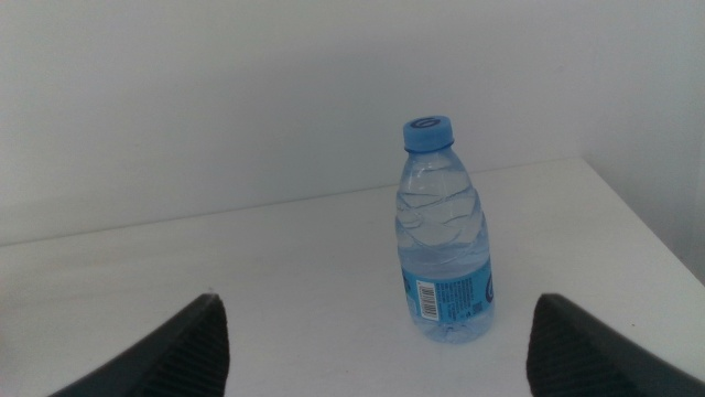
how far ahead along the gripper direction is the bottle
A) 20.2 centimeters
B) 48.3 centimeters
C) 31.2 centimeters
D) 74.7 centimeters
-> A) 20.2 centimeters
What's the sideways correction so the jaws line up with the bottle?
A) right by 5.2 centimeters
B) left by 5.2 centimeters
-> A) right by 5.2 centimeters
